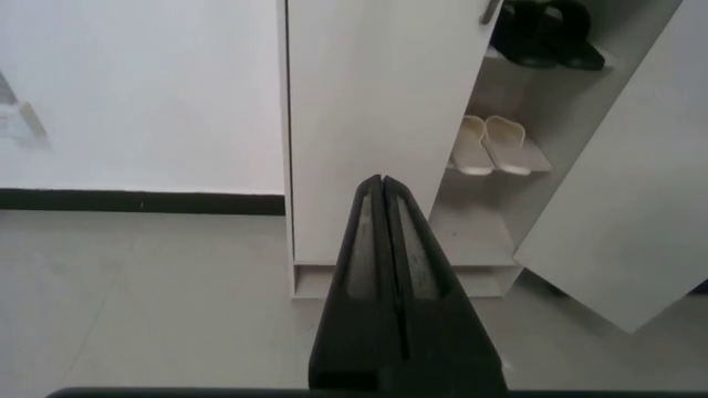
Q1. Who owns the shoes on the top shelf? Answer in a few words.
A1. Can't tell from the photo.

Q2. Please tell me the depth of the white slippers at (x=495, y=146) as seen from the camera.
A2. 28 in

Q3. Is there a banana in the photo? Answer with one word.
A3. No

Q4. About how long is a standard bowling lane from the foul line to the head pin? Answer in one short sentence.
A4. It is about 18 meters, or 60 feet, long.

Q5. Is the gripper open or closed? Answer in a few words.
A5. It looks closed.

